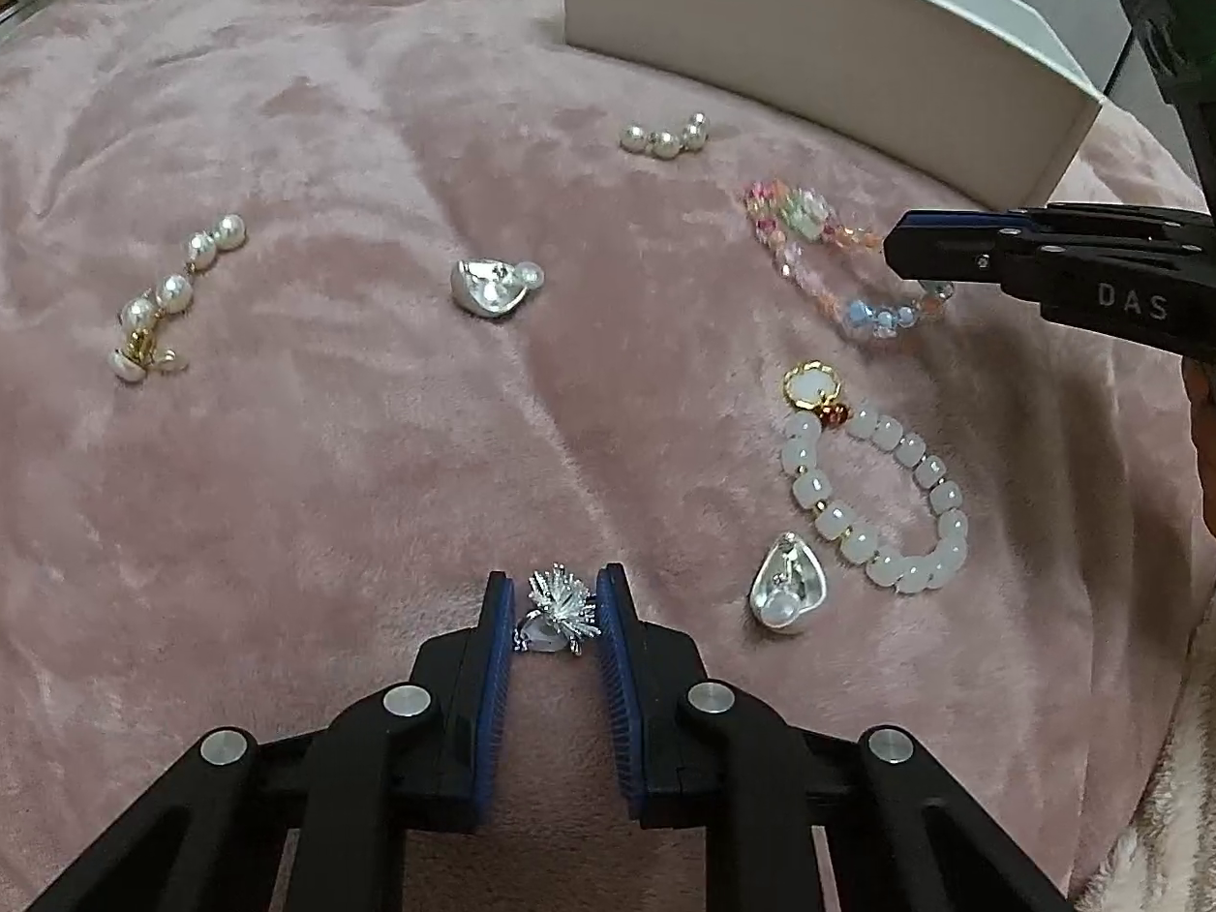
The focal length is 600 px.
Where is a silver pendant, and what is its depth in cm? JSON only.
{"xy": [789, 586], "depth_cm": 13.3}
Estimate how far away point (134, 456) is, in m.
0.13
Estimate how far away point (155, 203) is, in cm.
17.6
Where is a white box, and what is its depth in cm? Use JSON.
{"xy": [832, 22], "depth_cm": 20.8}
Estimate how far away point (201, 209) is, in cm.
17.5
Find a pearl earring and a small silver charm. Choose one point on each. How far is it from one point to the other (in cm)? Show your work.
Pearl earring: pixel (170, 297), depth ≈ 14.9 cm
Small silver charm: pixel (563, 617), depth ≈ 12.2 cm
Offset across the image ≈ 14.1 cm
Depth offset = 14.9 - 12.2 = 2.7 cm
Straight-line distance = √(offset across the image² + depth offset²) = √(14.1² + 2.7²) = 14.4 cm
